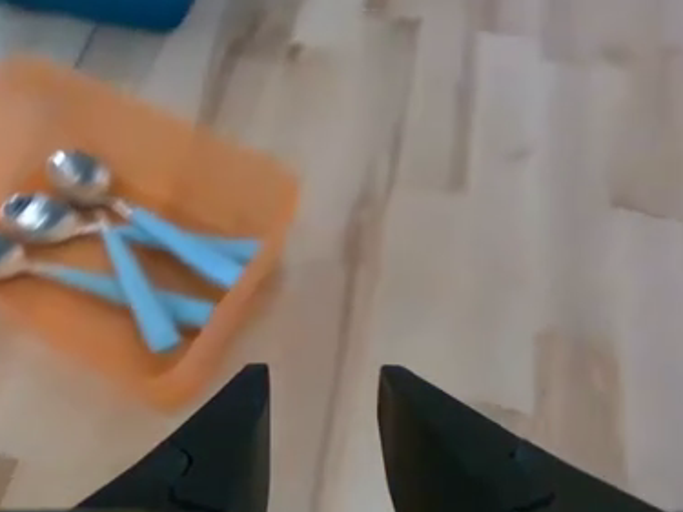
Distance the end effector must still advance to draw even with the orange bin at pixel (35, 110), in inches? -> Close to 10.1 in.
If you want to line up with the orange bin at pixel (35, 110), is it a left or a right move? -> Going by the photo, left.
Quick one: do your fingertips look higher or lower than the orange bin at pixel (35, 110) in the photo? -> The fingertips are lower in the photo.
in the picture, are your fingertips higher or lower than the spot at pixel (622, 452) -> In the picture, the fingertips appear higher than the spot at pixel (622, 452).
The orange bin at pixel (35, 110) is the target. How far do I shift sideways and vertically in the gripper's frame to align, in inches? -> It's 5.8 in to the left and 1.4 in up.
